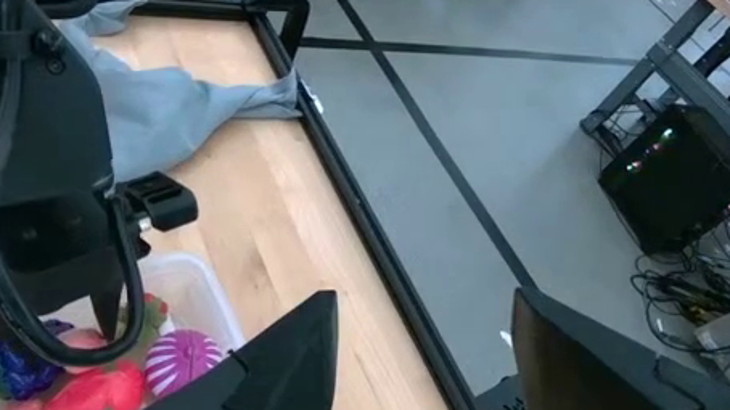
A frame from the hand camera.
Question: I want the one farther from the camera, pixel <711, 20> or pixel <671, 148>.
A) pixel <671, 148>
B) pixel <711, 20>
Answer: B)

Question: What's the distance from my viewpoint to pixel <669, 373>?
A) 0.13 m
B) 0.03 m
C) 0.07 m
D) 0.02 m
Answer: C)

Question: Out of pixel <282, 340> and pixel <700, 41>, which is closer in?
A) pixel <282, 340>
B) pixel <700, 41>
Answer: A)

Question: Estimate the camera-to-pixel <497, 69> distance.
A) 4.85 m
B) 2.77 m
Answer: B)

